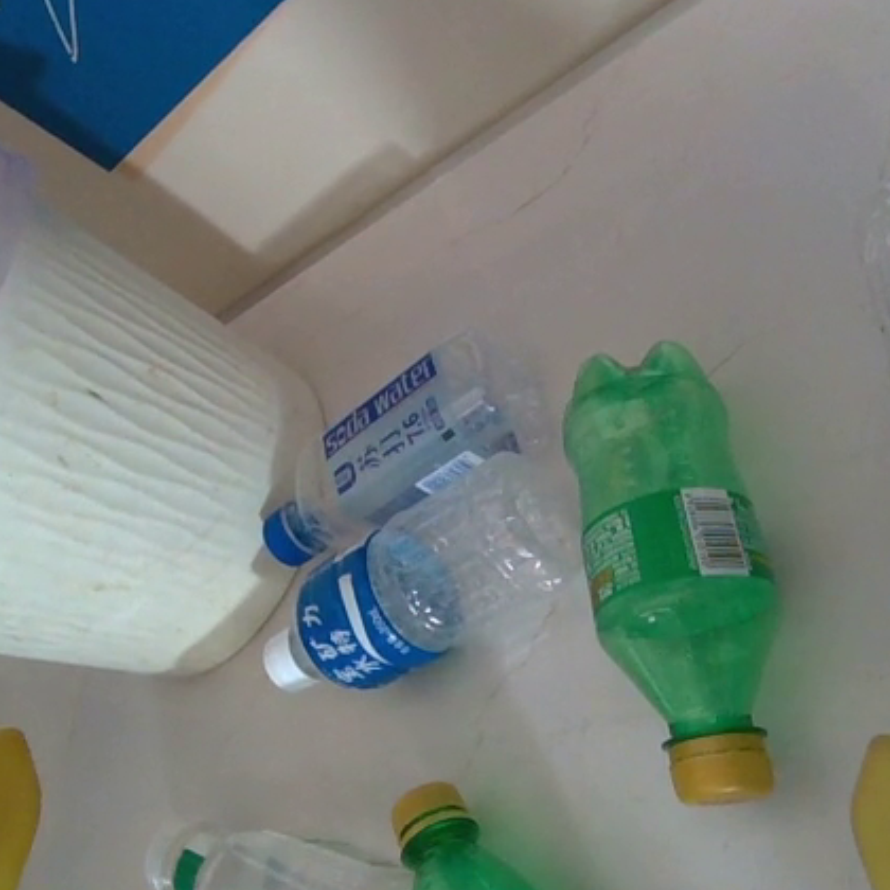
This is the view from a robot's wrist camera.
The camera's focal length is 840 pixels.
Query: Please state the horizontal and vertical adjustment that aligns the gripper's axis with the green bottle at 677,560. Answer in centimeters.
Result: Right by 7 centimeters / down by 7 centimeters
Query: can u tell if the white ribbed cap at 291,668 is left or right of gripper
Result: Left
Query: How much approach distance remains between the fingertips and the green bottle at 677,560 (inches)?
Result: Around 6 inches
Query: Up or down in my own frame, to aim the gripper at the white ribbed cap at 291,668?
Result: Down
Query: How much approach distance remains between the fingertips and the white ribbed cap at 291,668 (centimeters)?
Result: Around 24 centimeters
